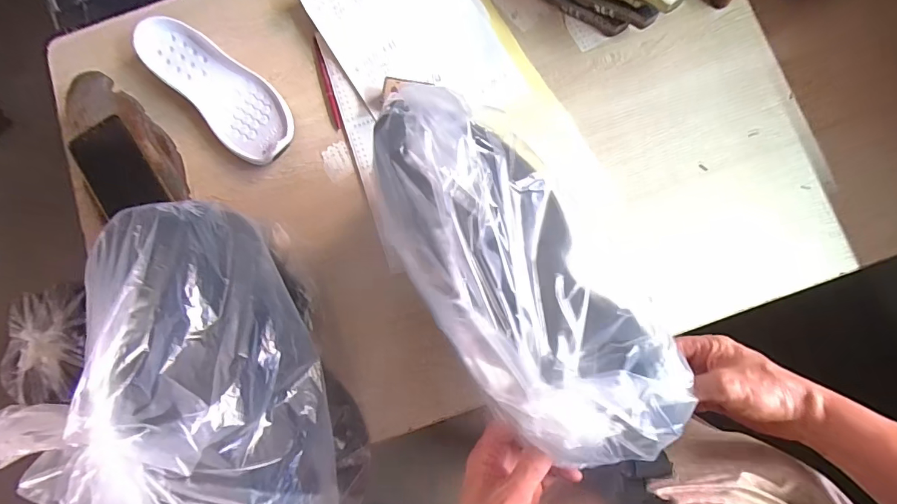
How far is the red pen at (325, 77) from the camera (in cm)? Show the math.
Edge pixels: (313, 39), (340, 129)
Physical span across the line of sight: about 12.9 cm
Apparent span = sqrt((340 - 313)^2 + (129 - 39)^2) = 94 px
Focal length: about 430 px
Depth = focal length * physical span / apparent span = 430 * 12.9 / 94 = 59.0 cm
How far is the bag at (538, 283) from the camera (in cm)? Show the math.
Edge pixels: (383, 107), (655, 456)
Physical span across the line of sight: about 29.5 cm
Apparent span = sqrt((655 - 383)^2 + (456 - 107)^2) = 442 px
Depth = focal length * physical span / apparent span = 430 * 29.5 / 442 = 28.7 cm
